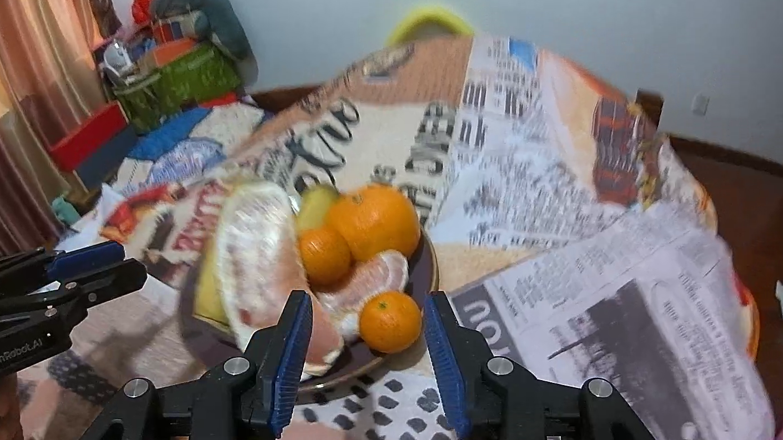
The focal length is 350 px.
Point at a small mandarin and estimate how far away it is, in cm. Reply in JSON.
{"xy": [390, 321], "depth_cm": 17.1}
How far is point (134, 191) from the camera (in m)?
0.735
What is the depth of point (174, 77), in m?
1.239
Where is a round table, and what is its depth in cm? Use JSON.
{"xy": [625, 295], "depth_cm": 18.6}
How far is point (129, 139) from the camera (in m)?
0.929
